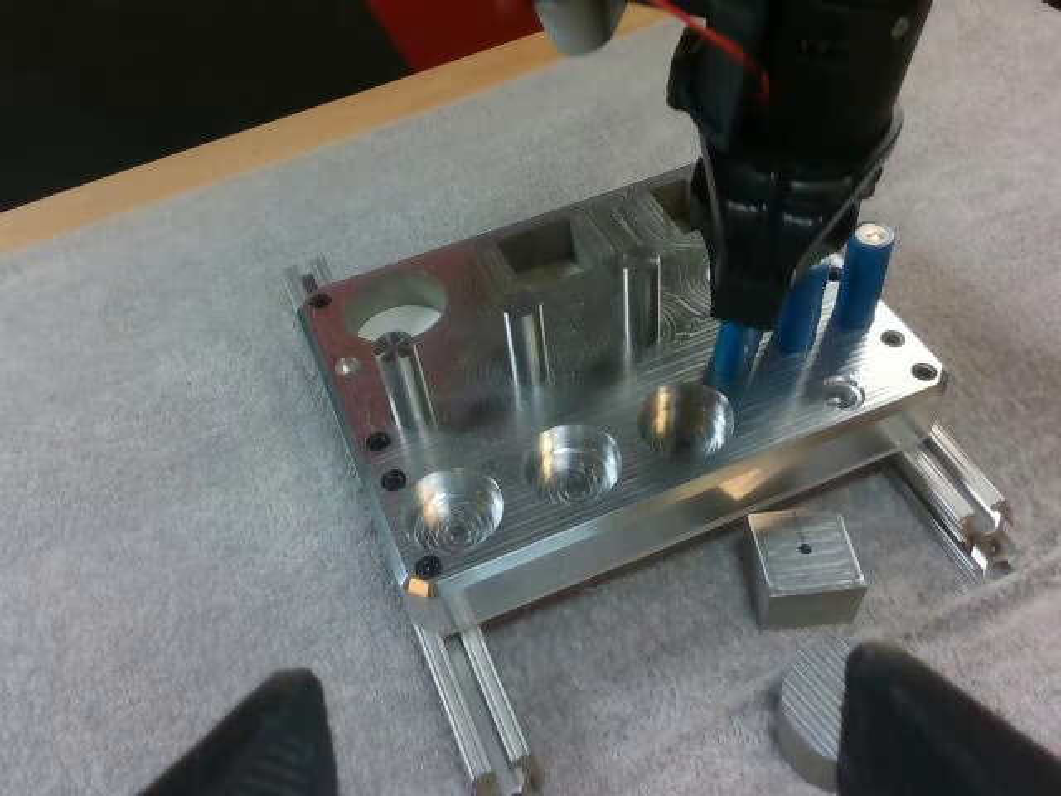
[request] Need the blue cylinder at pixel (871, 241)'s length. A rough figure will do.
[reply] I'd guess 0.05 m.
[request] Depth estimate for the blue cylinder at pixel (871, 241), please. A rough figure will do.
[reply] Around 0.41 m.
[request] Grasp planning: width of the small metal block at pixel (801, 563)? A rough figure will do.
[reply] It measures about 0.04 m.
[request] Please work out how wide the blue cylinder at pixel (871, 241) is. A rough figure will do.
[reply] 0.02 m
